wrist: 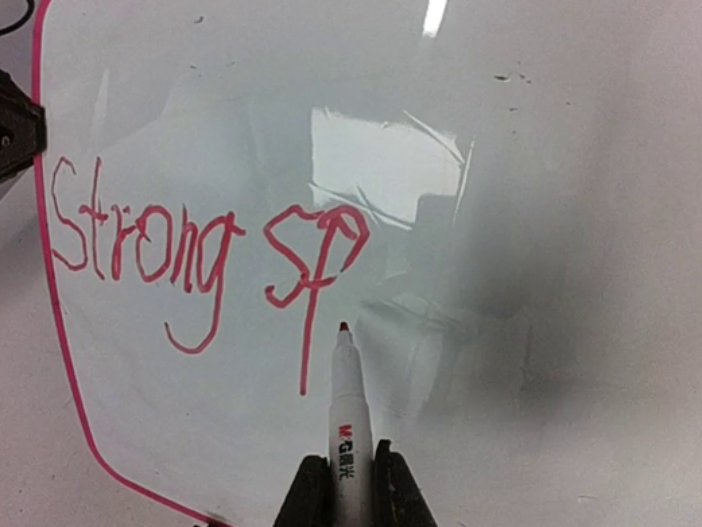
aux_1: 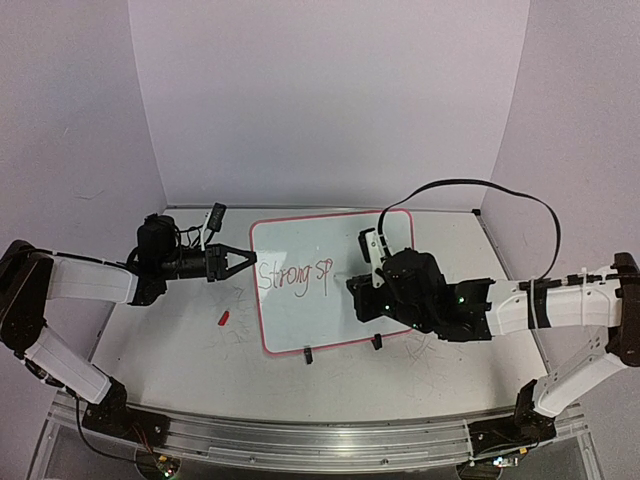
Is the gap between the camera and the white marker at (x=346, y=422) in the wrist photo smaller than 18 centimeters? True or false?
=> True
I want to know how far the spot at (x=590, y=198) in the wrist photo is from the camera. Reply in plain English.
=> Close to 13 centimeters.
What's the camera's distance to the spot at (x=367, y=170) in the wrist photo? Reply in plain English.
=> Close to 15 centimeters.
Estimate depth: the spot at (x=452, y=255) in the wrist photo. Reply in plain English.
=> It's 15 centimeters away.
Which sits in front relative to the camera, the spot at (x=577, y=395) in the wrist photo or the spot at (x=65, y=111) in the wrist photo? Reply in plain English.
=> Closer: the spot at (x=577, y=395) in the wrist photo
